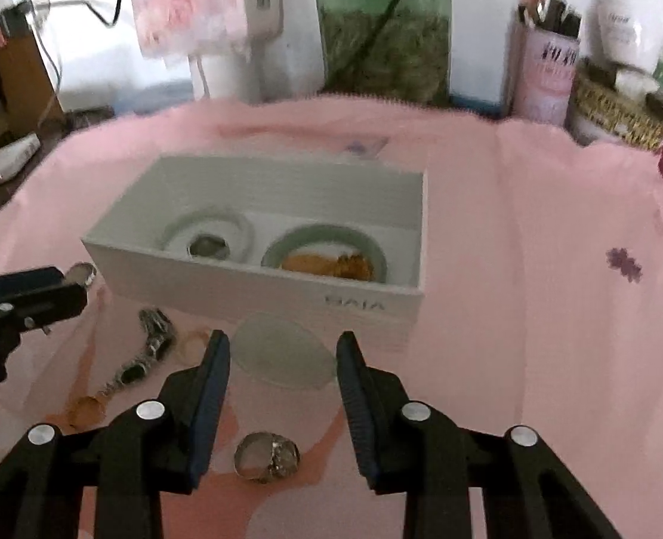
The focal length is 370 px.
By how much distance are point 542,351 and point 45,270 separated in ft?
0.90

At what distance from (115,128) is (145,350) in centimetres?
27.8

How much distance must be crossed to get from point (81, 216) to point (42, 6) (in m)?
0.45

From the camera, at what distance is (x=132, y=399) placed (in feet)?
0.52

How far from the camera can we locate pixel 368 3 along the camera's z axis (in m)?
0.23

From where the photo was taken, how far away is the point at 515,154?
0.28 m

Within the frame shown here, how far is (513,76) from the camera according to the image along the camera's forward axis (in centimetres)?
28.5

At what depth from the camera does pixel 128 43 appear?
38.7 centimetres

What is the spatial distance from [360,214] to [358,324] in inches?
3.60

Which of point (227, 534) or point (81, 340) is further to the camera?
point (81, 340)

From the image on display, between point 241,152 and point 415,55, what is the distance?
167mm

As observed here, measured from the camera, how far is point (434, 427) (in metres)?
0.07

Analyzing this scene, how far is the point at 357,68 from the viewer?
276 millimetres

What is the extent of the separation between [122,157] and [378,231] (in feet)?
0.91

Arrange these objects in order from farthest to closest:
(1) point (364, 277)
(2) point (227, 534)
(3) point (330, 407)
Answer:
(1) point (364, 277), (3) point (330, 407), (2) point (227, 534)

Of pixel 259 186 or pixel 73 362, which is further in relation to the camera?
pixel 259 186

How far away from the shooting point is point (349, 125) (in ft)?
0.91

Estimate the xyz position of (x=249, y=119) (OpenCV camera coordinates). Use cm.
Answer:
(-6.8, -12.8, 28.9)

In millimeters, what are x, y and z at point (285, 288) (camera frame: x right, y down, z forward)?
(-20, 8, 158)

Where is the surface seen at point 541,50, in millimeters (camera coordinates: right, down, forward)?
(187, -179, 233)

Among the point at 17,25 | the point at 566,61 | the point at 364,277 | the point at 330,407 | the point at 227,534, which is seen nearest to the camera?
the point at 227,534

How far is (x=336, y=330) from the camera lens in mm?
172

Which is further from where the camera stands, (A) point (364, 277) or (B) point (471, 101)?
(B) point (471, 101)
